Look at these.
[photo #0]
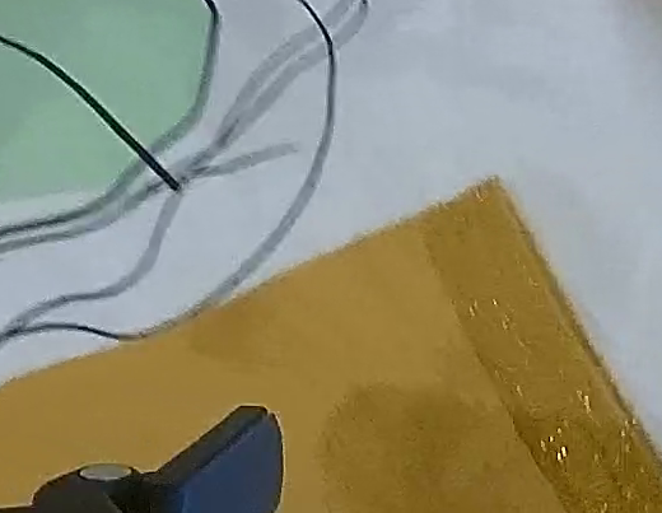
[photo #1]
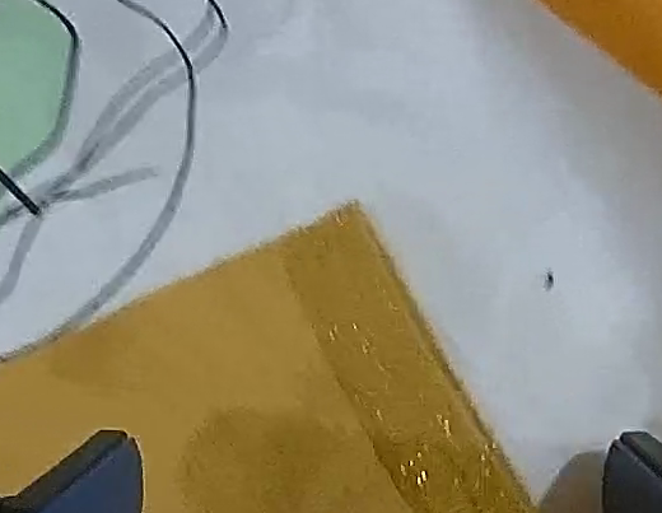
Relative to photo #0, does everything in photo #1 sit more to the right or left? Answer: left
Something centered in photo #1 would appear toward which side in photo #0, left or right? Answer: right
